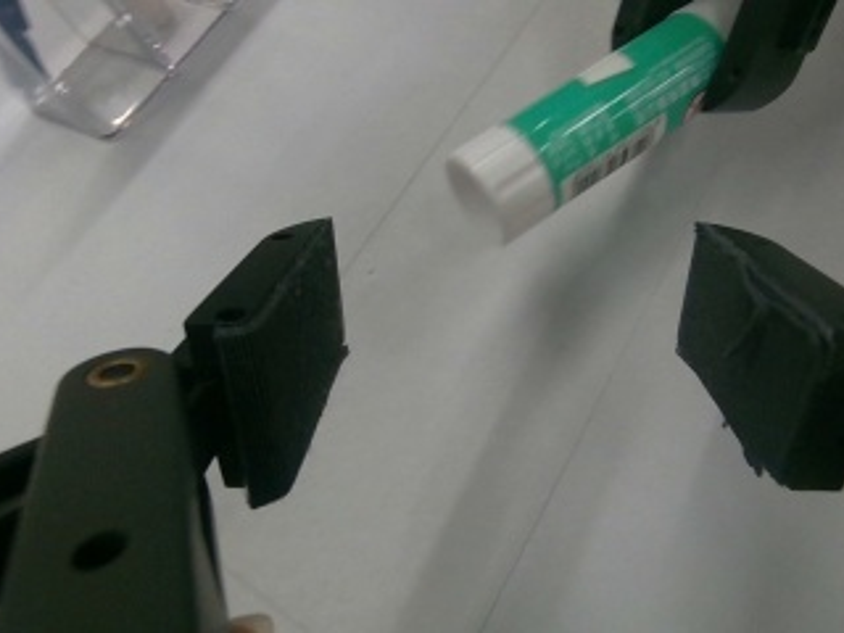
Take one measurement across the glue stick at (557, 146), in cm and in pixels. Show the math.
Real size ≈ 7.4 cm
Endpoints: (465, 207), (725, 36)
Size in pixels = √((725 - 465)² + (207 - 36)²) = 311 px
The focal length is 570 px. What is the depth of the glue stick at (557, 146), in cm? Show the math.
Depth = focal length × real size / size in pixels = 570 × 7.4 / 311 = 13.6 cm
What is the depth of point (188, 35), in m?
0.256
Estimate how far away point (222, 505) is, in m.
0.161
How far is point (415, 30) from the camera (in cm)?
23.3
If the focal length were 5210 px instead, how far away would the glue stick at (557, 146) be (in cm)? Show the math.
Depth = focal length × real size / size in pixels = 5210 × 7.4 / 311 = 124.0 cm
